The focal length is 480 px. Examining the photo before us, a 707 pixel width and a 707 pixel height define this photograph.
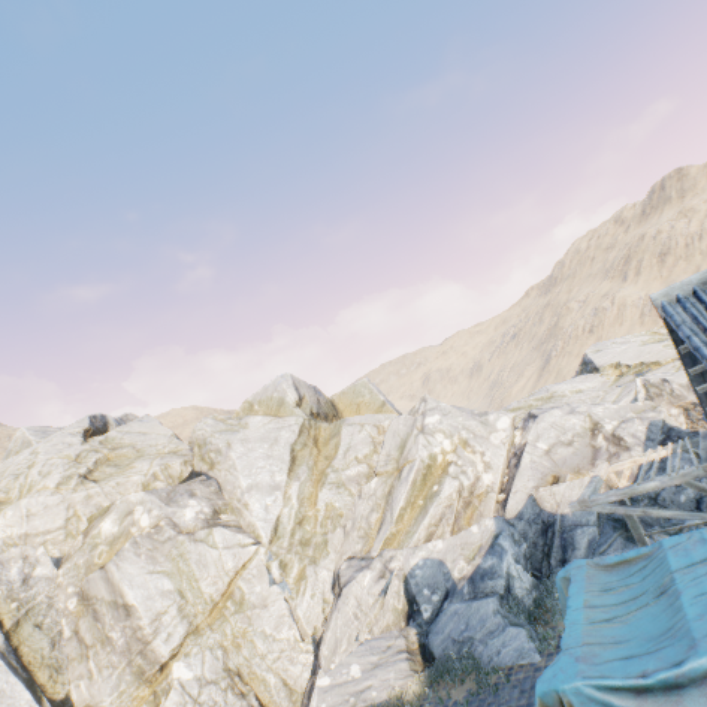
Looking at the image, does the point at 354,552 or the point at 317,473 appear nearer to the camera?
the point at 354,552

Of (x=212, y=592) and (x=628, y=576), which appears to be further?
(x=212, y=592)

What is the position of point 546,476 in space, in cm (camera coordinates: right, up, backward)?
(767, -486, -1849)

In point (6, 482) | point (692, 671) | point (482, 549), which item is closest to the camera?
point (692, 671)

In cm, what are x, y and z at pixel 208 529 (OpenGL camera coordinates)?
(-670, -829, -2313)

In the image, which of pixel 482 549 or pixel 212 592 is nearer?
pixel 482 549

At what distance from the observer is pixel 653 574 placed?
6.37m

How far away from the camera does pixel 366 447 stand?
25923 mm

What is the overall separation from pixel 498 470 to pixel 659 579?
1320 cm

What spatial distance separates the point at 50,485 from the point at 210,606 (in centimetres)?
1116

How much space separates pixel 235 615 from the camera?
2104cm

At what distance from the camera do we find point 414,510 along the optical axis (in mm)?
19933

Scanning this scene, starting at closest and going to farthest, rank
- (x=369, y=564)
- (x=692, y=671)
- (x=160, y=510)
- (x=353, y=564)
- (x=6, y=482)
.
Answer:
(x=692, y=671)
(x=369, y=564)
(x=353, y=564)
(x=160, y=510)
(x=6, y=482)

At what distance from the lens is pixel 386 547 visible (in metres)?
19.3

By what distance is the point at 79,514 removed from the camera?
25497mm

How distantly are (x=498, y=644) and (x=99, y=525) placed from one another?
800 inches

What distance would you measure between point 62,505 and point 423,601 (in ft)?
63.6

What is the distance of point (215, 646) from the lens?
20.5 metres

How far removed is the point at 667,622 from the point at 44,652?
25706mm

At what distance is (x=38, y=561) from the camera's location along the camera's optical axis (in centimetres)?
2429

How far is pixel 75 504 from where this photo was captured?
25634 millimetres

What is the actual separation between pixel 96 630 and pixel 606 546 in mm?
21469

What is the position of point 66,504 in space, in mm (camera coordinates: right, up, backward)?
(-14411, -7659, -25469)
